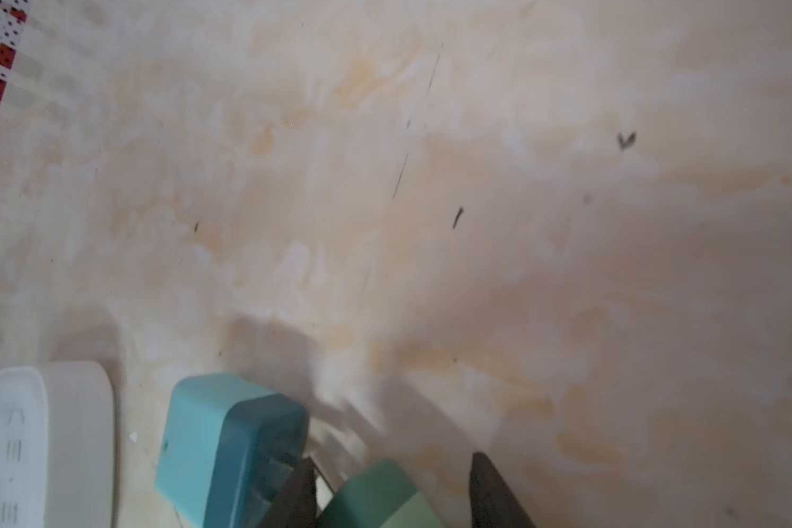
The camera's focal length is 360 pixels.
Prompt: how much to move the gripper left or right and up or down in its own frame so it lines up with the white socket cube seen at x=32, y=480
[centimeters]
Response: Left: 15.4 cm, down: 5.7 cm.

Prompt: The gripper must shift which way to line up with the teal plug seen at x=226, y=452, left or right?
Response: Left.

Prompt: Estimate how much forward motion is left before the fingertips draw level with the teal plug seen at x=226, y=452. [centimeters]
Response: ~1.5 cm.

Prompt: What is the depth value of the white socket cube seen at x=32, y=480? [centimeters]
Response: ~15.6 cm.

